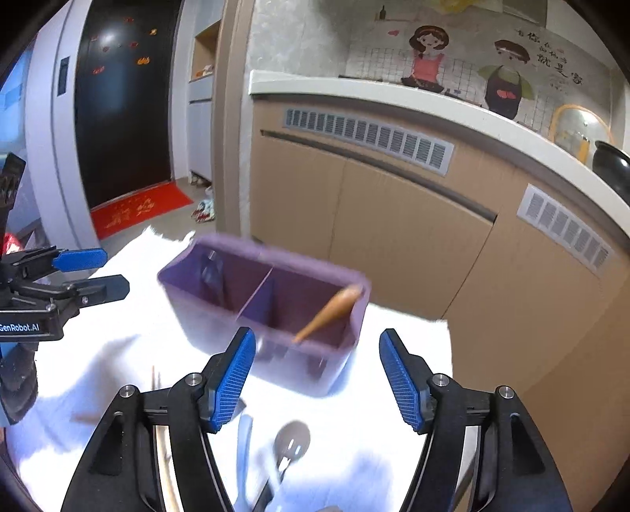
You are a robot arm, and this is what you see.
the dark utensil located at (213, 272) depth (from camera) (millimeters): 255
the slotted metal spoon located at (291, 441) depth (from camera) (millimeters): 187
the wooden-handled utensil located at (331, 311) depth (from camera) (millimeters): 206
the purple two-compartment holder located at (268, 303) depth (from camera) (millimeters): 242
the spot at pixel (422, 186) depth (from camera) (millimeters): 541
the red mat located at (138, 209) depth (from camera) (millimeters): 1521
